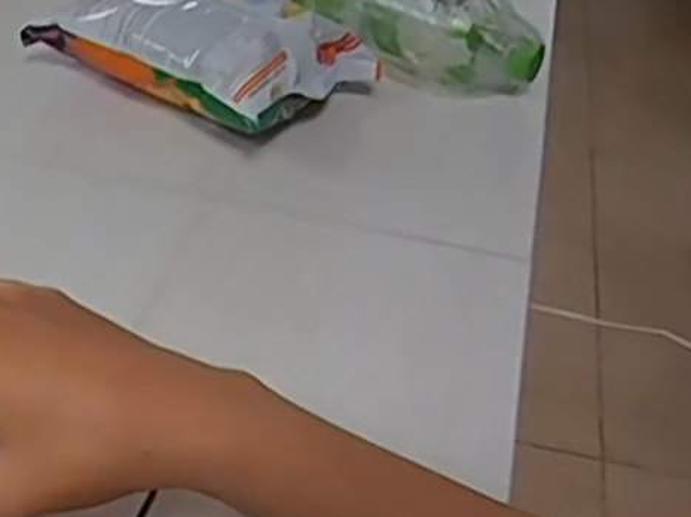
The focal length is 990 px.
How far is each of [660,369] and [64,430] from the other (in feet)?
3.881

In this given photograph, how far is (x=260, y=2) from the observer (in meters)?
0.660

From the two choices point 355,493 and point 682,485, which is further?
point 682,485

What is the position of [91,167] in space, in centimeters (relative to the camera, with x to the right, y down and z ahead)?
(-15.7, -5.6, 59.9)

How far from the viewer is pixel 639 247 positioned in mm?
1614

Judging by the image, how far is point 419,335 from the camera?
0.581 metres

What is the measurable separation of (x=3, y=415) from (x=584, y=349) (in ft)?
3.756

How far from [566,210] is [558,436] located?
40.6 centimetres

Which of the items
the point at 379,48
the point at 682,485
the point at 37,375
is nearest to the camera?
the point at 37,375

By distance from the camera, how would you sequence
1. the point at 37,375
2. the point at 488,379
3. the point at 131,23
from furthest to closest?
the point at 131,23 > the point at 488,379 > the point at 37,375

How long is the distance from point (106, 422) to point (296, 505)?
0.076m

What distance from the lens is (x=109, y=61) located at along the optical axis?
0.666m

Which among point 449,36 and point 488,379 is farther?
point 449,36

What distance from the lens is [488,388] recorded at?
54.8cm

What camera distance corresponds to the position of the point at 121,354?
0.350 metres

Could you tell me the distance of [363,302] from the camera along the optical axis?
59.2cm

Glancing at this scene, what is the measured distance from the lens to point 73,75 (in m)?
0.684

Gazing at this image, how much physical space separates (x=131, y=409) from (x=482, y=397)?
0.256m

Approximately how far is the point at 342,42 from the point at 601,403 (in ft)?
2.867

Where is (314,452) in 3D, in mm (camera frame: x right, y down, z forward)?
(-12, 71, 361)

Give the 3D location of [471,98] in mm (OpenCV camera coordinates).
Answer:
(91, -116, 727)

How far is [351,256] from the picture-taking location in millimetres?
602
